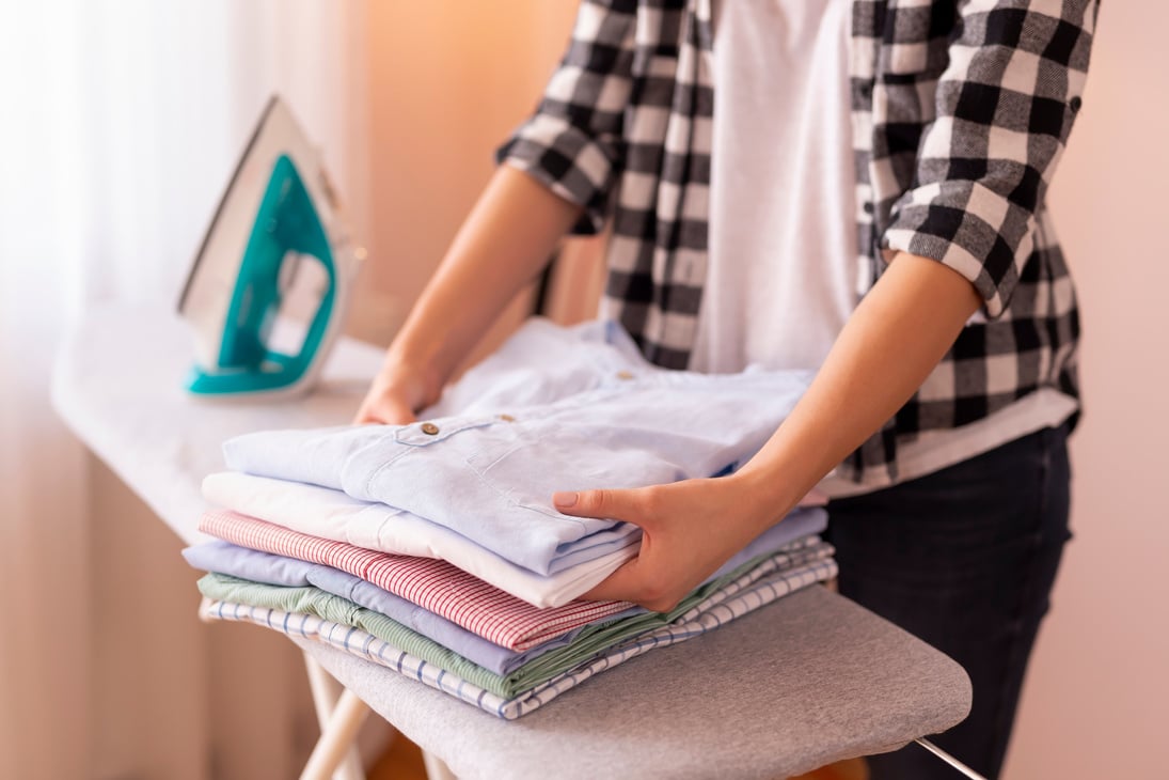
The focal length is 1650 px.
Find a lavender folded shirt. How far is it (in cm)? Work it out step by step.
Position in the image: (430, 621)
Opposite edges: (192, 565), (823, 528)
Size in the image = √((823 − 192)² + (565 − 528)²) = 632 px
Actual size ≈ 44.0 cm
Depth = focal length × actual size / size in the image = 1650 × 44.0 / 632 = 114.9 cm
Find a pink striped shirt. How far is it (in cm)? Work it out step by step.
Position in the image: (420, 583)
Opposite edges: (202, 517), (627, 608)
Size in the image = √((627 − 202)² + (608 − 517)²) = 435 px
Actual size ≈ 28.5 cm
Depth = focal length × actual size / size in the image = 1650 × 28.5 / 435 = 108.1 cm
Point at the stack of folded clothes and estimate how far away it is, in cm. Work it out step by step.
Position in the image: (493, 527)
Opposite edges: (199, 568), (821, 512)
Size in the image = √((821 − 199)² + (568 − 512)²) = 625 px
Actual size ≈ 43.5 cm
Depth = focal length × actual size / size in the image = 1650 × 43.5 / 625 = 114.8 cm
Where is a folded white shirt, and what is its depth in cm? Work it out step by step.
Position in the image: (438, 537)
Opposite edges: (204, 492), (821, 529)
Size in the image = √((821 − 204)² + (529 − 492)²) = 618 px
Actual size ≈ 41.7 cm
Depth = focal length × actual size / size in the image = 1650 × 41.7 / 618 = 111.3 cm
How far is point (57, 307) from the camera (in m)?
1.994
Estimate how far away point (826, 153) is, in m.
1.425
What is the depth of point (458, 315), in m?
1.570
